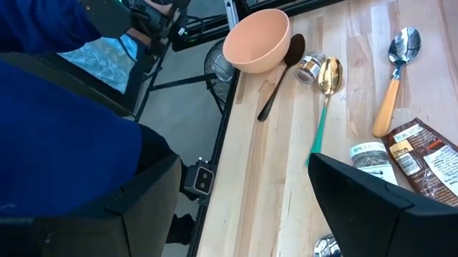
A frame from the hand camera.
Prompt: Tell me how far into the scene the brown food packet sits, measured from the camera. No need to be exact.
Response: 11 inches

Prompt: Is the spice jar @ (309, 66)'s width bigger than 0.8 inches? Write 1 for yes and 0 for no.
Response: 1

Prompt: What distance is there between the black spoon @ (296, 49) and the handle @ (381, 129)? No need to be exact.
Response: 9 inches

